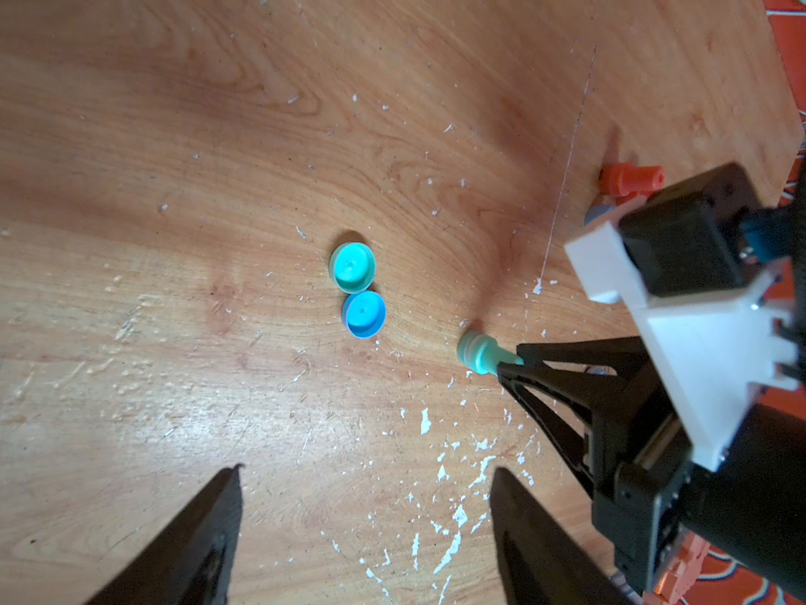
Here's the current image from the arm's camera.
fingertip plane to the blue cap at pixel [365, 309] (inches) = 4.5
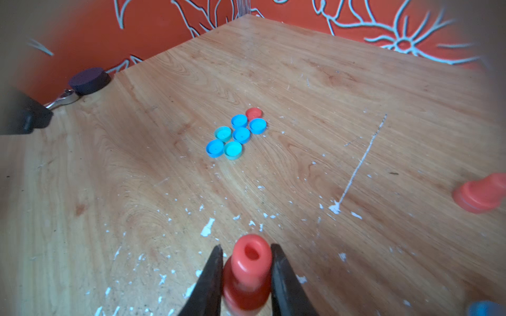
fingertip plane to the red cap at pixel [253, 113] (inches) = 8.8
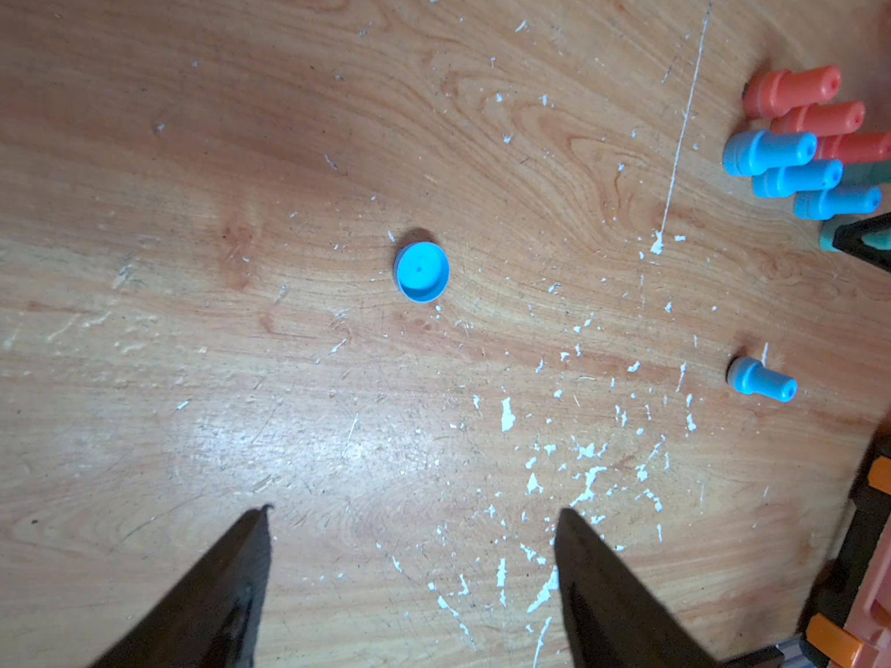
fingertip plane to the blue cap at pixel [423, 262] (inches) = 4.4
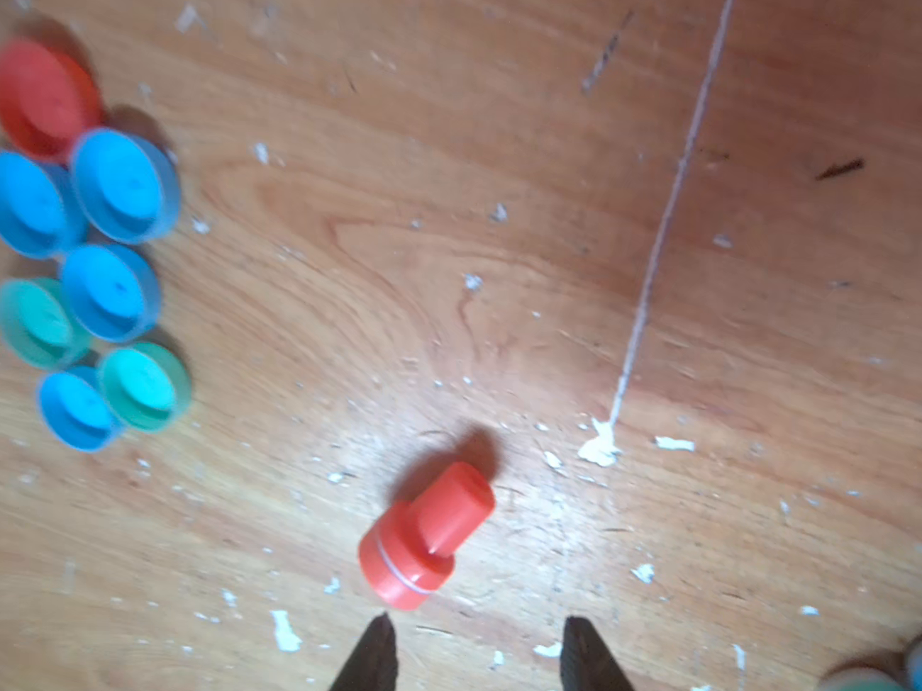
fingertip plane to the red cap at pixel [44, 93] (inches) = 3.1
